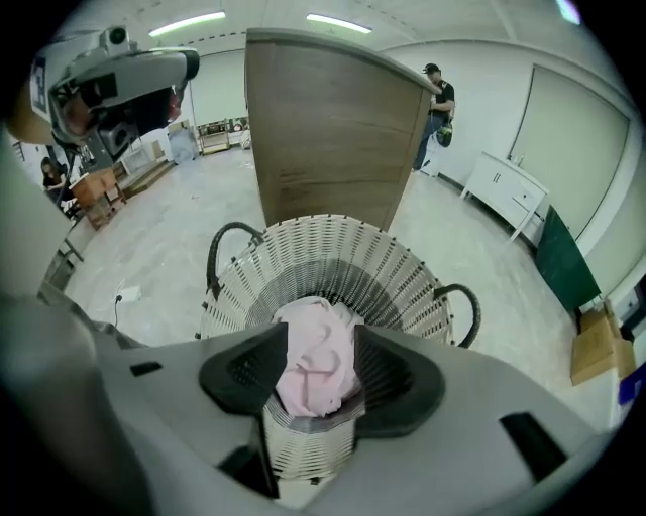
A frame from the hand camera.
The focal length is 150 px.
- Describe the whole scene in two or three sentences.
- A gripper with dark fingers is positioned over a woven basket with a piece of pale pink fabric between its fingers. Behind the basket stands a wooden panel or piece of furniture in a large room with a pale floor and white walls. A person in a dark cap stands in the background on the right, and another person is seated at the far left.
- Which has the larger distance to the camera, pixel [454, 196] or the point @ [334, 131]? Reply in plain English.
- It's pixel [454, 196].
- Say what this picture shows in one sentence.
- It shows a wrist-camera view of a gripper at a woven basket with soft pink fabric, in a bright room with furniture and people in the background.
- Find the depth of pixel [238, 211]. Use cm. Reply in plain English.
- Maybe 108.3 centimetres.
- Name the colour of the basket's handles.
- Black or very dark
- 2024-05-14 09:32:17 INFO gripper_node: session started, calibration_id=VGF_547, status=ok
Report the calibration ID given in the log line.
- The calibration ID is VGF_547.
